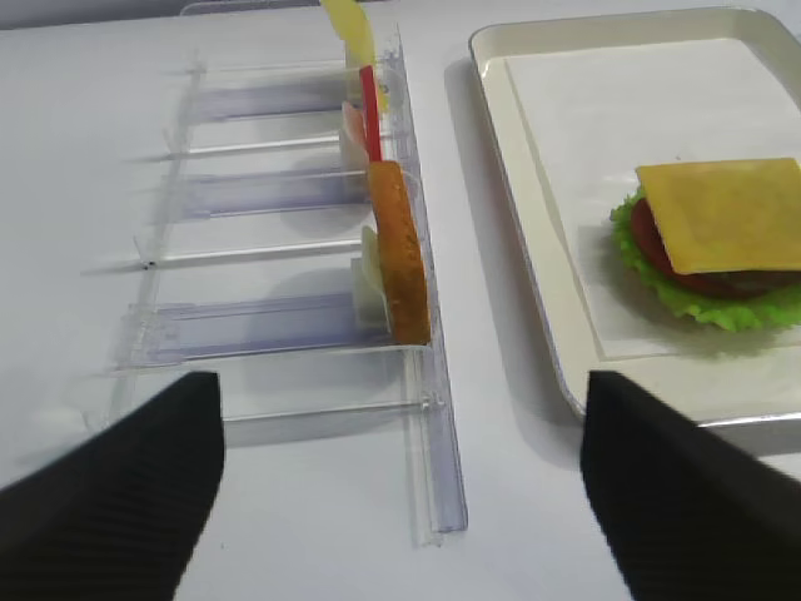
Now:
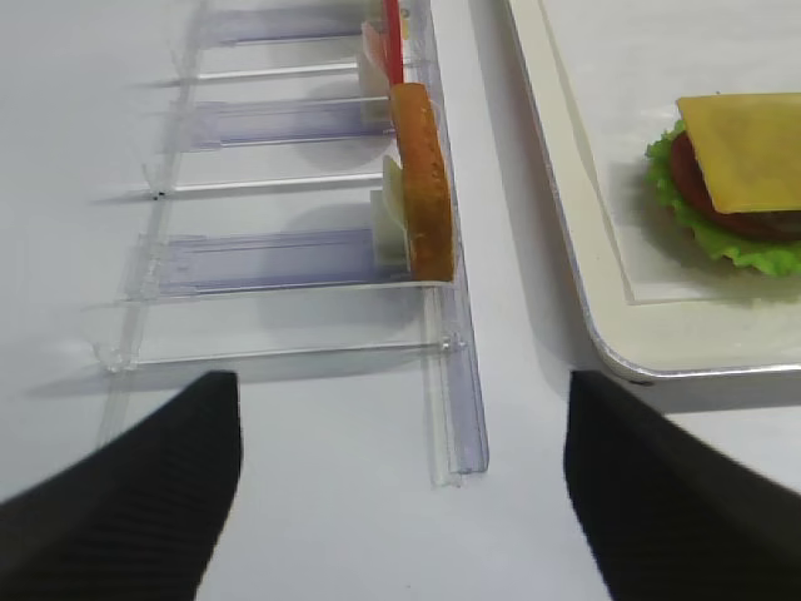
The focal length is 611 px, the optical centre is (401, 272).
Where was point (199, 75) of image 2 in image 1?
[190, 150]
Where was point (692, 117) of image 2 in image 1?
[650, 184]
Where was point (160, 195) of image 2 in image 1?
[150, 265]
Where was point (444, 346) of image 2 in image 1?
[424, 405]
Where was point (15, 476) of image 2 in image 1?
hidden
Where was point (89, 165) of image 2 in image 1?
[82, 238]
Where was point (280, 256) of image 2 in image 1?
[266, 321]
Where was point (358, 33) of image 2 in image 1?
[339, 109]
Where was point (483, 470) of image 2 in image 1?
[463, 528]
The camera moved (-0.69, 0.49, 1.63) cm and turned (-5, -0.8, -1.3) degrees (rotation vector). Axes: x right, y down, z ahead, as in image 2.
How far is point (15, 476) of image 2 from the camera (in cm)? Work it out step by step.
Match in image 1: hidden, so can't triangulate
Depth by eye: about 28.7 cm
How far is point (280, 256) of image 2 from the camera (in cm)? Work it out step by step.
Match in image 1: (266, 321)
Lens distortion: small
Corrected for the turn = (266, 321) rotated by (5, 0.8, 1.3) degrees = (275, 265)
Shift in y = 265 - 256 = 9 px, too small to triangulate
Depth by eye: about 35.1 cm
